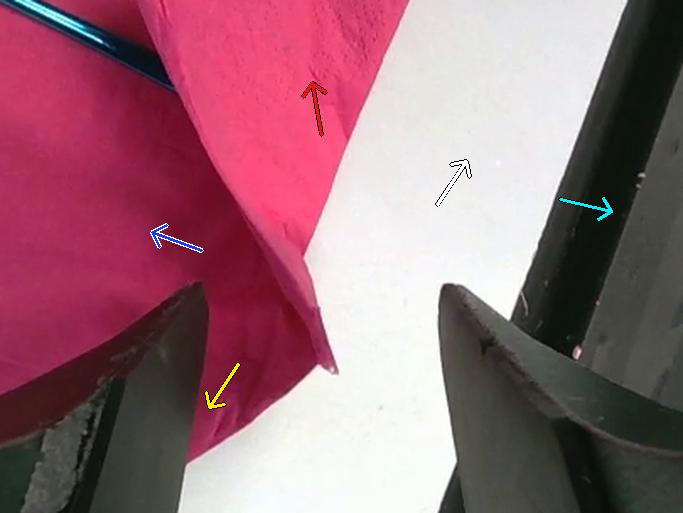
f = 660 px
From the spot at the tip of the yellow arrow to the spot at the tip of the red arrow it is 3.7 in.
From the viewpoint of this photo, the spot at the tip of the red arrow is 7.2 in away.
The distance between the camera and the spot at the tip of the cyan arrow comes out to 10.8 in.
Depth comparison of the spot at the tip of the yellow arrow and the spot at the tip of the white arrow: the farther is the spot at the tip of the white arrow.
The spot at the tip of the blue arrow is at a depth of 6.7 in.
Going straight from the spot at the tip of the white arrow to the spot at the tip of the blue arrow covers 4.4 in.
